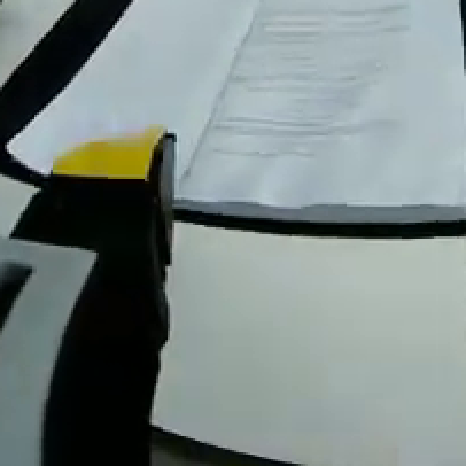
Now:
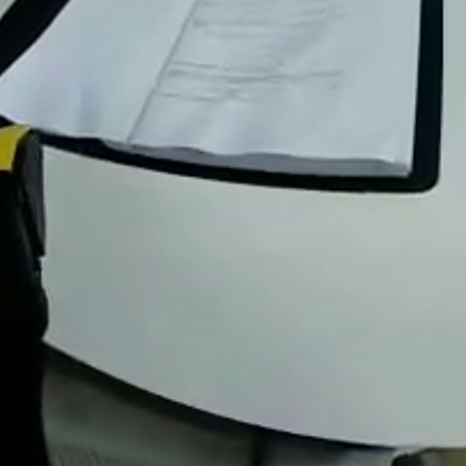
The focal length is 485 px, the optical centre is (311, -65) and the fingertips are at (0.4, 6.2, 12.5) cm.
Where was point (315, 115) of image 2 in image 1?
[372, 166]
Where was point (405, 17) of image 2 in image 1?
[449, 67]
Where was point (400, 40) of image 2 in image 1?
[447, 90]
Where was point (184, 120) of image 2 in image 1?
[235, 174]
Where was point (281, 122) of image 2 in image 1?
[338, 174]
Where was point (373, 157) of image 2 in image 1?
[431, 203]
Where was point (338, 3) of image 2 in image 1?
[382, 56]
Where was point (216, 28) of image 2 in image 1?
[260, 83]
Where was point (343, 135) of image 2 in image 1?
[401, 183]
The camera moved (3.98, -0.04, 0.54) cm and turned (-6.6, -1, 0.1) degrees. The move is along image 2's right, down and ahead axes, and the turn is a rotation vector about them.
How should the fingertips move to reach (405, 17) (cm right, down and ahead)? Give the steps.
Match in image 1: (449, 67)
Lens distortion: too large to triangulate
Estimated depth ≈ 32.5 cm
Right of the camera = (x - centre x) × depth / focal length = (405 - 311) × 32.5 / 485 = 6.3 cm
Down from the camera = (y - centre y) × depth / focal length = (17 - (-65)) × 32.5 / 485 = 5.5 cm
From the fingertips = (right, down, depth) - fingertips = (6.3, 5.5, 32.5) - (0.4, 6.2, 12.5) = (5.9, -0.7, 20.0) cm
If I closed now, would that point be between the fingertips? no
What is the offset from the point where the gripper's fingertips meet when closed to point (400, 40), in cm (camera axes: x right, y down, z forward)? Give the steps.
Match in image 1: (447, 90)
Lens distortion: too large to triangulate
Estimated depth ≈ 30.7 cm
Right of the camera ≈ 5.8 cm
Down from the camera ≈ 6.8 cm
From the fingertips = (right, down, depth) - fingertips = (5.8, 6.8, 30.7) - (0.4, 6.2, 12.5) = (5.4, 0.6, 18.2) cm
If I closed now, would that point be between the fingertips? no
